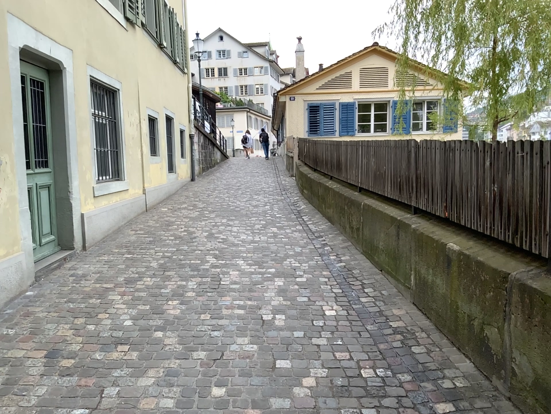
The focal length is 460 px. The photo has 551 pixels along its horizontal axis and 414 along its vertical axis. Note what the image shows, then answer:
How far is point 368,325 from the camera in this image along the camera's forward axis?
3.44m

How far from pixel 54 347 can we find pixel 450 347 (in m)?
2.62

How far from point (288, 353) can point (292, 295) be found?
110cm

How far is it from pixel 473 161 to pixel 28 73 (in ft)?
13.7

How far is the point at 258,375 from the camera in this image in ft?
8.96

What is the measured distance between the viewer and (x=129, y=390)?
8.34ft

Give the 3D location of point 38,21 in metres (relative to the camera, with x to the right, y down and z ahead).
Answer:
(-2.44, -1.94, 4.81)

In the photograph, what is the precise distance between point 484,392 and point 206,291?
2.42 metres

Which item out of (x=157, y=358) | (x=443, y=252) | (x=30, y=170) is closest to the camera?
(x=157, y=358)

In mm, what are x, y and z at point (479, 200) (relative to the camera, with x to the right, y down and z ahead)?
(1302, -41, 2854)

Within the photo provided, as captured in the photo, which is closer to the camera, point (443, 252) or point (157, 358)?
point (157, 358)

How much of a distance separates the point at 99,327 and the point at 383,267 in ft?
8.84

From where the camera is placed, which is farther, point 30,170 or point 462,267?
point 30,170

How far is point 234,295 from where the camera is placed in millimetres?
4070

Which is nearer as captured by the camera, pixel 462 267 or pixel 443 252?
pixel 462 267

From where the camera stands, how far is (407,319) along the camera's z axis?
3.52 m

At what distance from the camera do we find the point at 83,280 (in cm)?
436

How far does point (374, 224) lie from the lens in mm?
4902

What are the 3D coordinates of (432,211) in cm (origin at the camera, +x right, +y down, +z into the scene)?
(128, 3, 363)

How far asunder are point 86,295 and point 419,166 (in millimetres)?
3040

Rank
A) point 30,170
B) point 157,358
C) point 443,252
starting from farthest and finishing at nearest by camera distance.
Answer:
point 30,170, point 443,252, point 157,358

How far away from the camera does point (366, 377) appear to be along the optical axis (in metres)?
2.72

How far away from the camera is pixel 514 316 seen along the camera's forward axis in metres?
2.37
